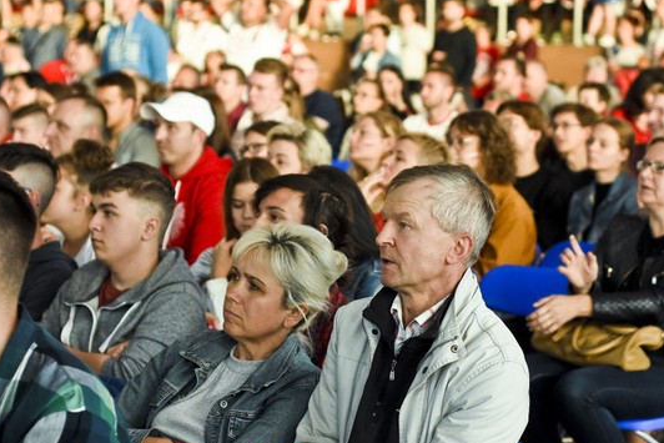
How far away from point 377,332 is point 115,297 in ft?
4.79

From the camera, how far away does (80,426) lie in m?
2.22

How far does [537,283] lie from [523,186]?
2321mm

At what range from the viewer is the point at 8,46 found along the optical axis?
12.8 m

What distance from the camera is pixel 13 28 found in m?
16.5

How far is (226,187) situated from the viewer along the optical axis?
212 inches

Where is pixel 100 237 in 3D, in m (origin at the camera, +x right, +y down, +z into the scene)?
(-0.70, 0.05, 4.34)

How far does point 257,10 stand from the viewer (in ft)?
42.7

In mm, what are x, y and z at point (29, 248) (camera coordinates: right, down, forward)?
(-502, 46, 2381)

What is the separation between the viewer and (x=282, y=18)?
543 inches

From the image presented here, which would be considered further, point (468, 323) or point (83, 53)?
point (83, 53)

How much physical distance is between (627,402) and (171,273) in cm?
155

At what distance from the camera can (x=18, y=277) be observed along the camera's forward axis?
2337mm

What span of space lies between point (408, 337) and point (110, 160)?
309cm

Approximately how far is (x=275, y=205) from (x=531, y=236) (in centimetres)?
194

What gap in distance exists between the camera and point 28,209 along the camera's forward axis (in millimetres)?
2367

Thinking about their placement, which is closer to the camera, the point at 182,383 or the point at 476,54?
the point at 182,383

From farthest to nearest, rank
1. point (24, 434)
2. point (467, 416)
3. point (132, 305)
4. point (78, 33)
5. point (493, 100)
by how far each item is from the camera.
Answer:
point (78, 33), point (493, 100), point (132, 305), point (467, 416), point (24, 434)

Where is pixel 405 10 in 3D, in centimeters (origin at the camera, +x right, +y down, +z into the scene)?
(70, -201, 1361)

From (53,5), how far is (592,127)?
9.07 metres

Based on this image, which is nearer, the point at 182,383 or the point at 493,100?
the point at 182,383

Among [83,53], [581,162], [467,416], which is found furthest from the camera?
[83,53]

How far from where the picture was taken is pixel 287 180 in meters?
4.36
